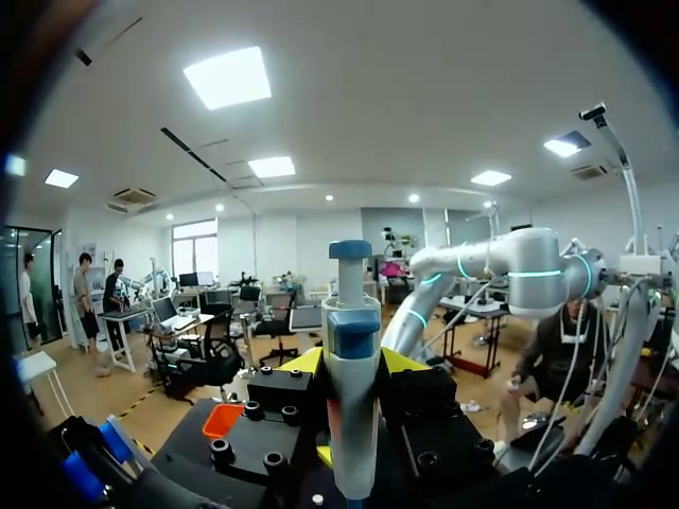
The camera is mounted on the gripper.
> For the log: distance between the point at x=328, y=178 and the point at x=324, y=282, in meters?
2.25
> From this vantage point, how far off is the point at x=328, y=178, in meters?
3.68
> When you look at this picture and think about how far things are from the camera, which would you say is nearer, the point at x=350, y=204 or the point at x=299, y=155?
point at x=299, y=155
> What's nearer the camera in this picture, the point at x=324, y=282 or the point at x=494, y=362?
point at x=494, y=362
